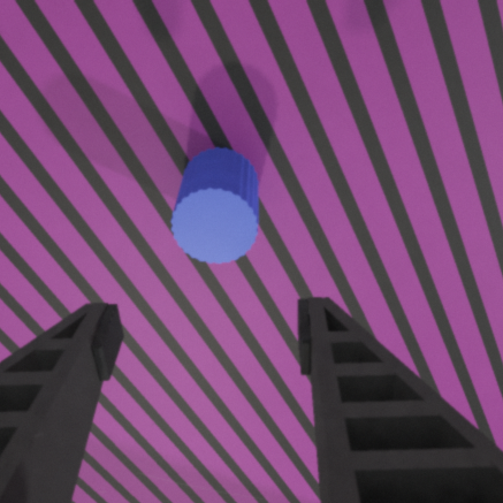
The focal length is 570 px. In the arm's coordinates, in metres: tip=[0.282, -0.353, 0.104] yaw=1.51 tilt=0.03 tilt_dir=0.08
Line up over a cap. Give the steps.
Cap: at (216, 206)
Where the gripper would land: (218, 245)
Error right in the image ≈ 0.000 m
Error up in the image ≈ 0.011 m
Image right, in the arm's axes = (cos(yaw), sin(yaw)) = (cos(1.51), sin(1.51)) = (0.061, 0.998)
Image up, in the arm's axes = (-sin(yaw), cos(yaw)) = (-0.998, 0.061)
Move = error right × image right + error up × image up = 0.000 × (0.061, 0.998) + 0.011 × (-0.998, 0.061) = (-0.011, 0.001) m
Target = tip + move = (0.282, -0.353) + (-0.011, 0.001) = (0.271, -0.352) m
Distance to move = √((-0.011)² + 0.001²) = 0.011 m
Lined up to begin with (within 0.02 m)? 0.011 < 0.02, so yes
